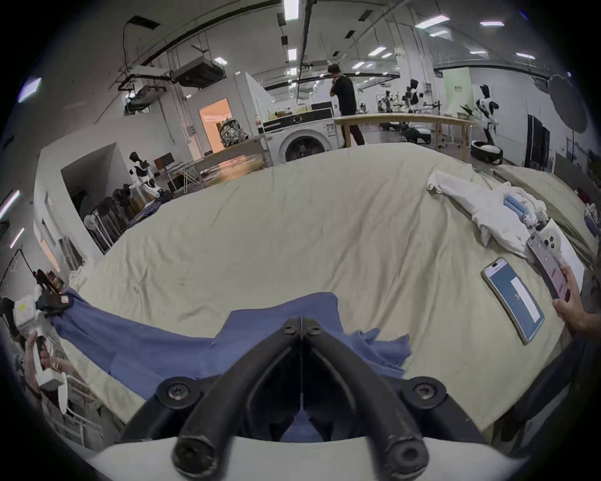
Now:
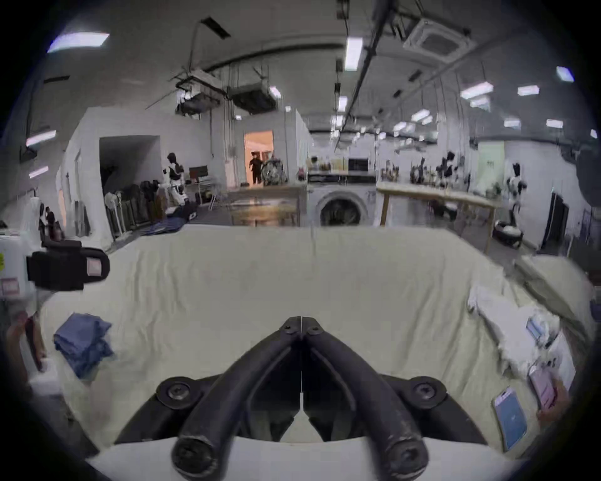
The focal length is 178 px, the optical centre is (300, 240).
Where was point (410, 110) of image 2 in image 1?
[366, 48]
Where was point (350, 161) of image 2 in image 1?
[313, 106]
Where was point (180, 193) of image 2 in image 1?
[152, 186]
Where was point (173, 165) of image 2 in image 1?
[137, 163]
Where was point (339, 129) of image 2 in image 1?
[296, 79]
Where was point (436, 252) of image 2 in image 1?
[395, 158]
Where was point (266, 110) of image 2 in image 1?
[215, 81]
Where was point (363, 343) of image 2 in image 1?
[316, 231]
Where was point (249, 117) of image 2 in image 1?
[199, 93]
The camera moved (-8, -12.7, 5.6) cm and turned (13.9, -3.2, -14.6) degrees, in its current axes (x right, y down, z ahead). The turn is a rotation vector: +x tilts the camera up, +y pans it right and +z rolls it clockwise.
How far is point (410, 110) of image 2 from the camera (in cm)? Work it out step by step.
In image 1: (366, 48)
Lens distortion: too large to triangulate
Depth ≈ 520.5 cm
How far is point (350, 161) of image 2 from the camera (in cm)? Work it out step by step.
In image 1: (313, 106)
Lens distortion: too large to triangulate
Depth ≈ 689.8 cm
